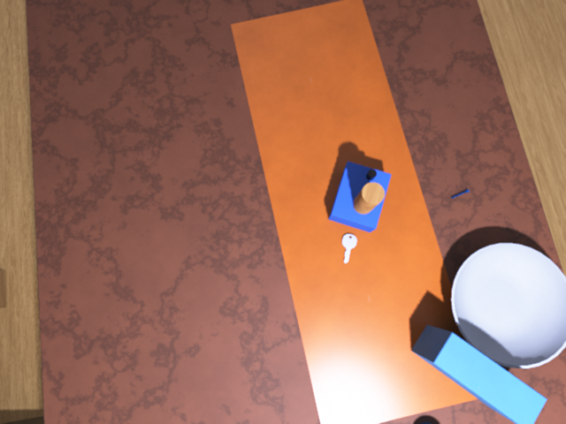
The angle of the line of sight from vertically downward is 11°.
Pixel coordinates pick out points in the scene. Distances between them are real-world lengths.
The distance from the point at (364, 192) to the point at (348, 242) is 11.0cm.
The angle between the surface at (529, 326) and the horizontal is 30°.
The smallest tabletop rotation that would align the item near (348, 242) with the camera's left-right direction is 77°.
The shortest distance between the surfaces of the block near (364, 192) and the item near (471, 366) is 14.5cm.
